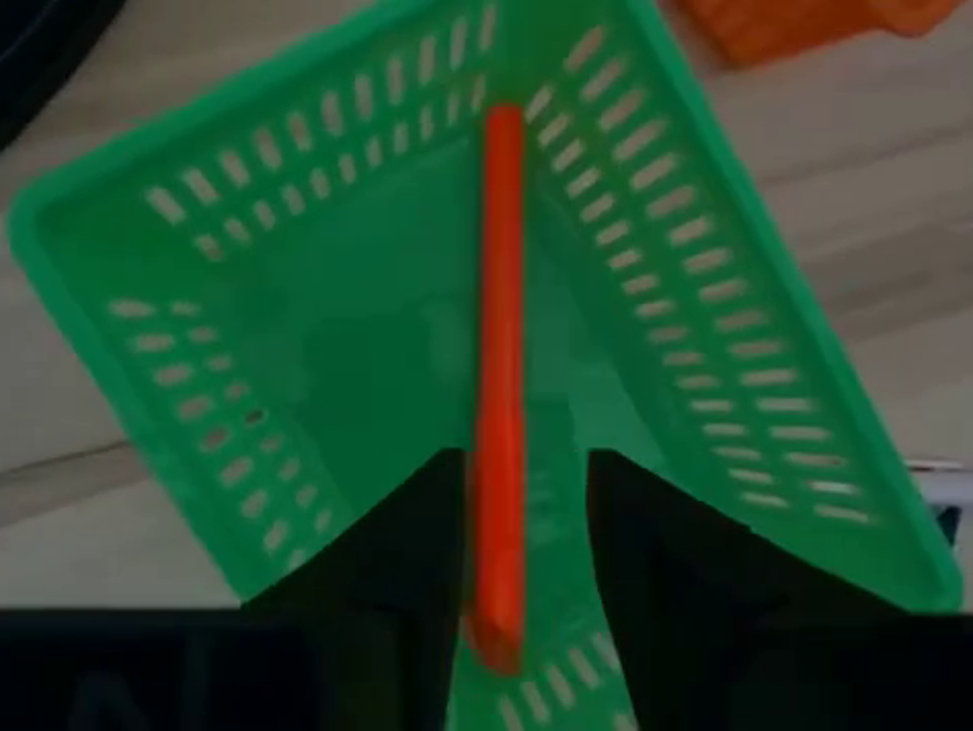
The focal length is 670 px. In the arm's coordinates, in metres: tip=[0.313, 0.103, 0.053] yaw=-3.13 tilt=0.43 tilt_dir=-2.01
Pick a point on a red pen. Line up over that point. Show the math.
Red pen: pixel (501, 382)
Going straight down, the gripper lands at: (507, 469)
Offset right in the picture: about 0.001 m
Offset up in the picture: about 0.017 m
Picture right, in the arm's axes = (cos(yaw), sin(yaw)) = (cos(-3.13), sin(-3.13)) = (-1.000, -0.012)
Picture up, in the arm's axes = (-sin(yaw), cos(yaw)) = (0.012, -1.000)
Move = offset right * picture right + offset up * picture up = 0.001 * (-1.000, -0.012) + 0.017 * (0.012, -1.000) = (-0.001, -0.017) m
New position = tip + move = (0.313, 0.103) + (-0.001, -0.017) = (0.312, 0.086) m
Distance to move = sqrt((-0.001)^2 + (-0.017)^2) = 0.017 m
Lined up before moving (within 0.02 m)? 0.017 < 0.02, so yes
